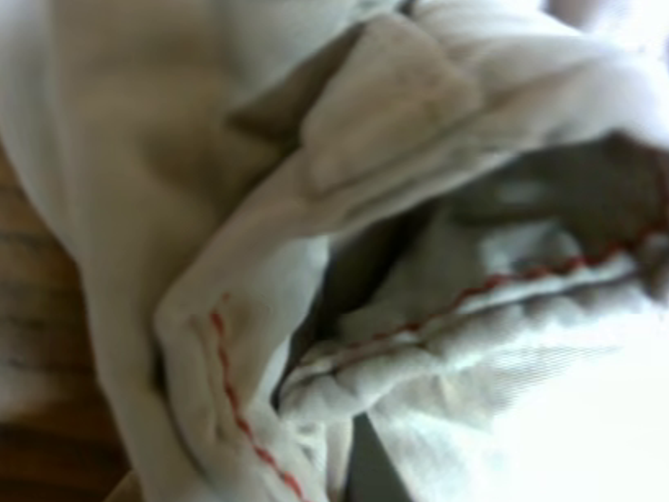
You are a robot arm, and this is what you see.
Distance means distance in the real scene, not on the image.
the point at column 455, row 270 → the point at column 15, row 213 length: 3.0 inches
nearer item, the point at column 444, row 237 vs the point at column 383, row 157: the point at column 383, row 157
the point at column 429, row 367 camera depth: 3.7 inches
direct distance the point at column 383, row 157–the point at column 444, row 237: 1.0 inches
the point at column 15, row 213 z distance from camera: 3.3 inches
